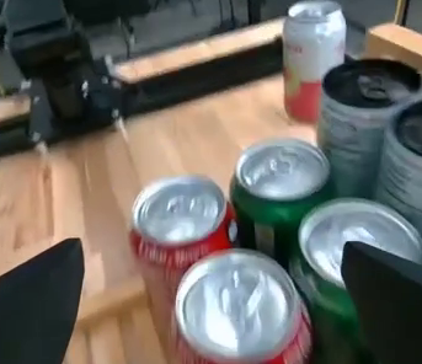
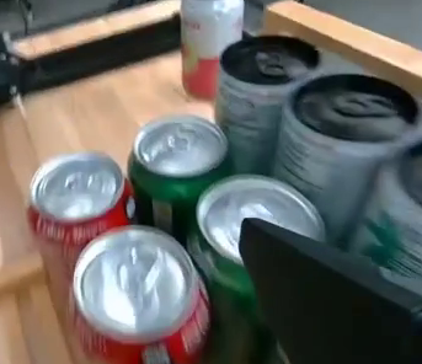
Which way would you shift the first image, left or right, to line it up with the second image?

Left.

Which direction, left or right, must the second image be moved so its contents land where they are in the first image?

Right.

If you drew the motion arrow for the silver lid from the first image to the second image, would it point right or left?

Left.

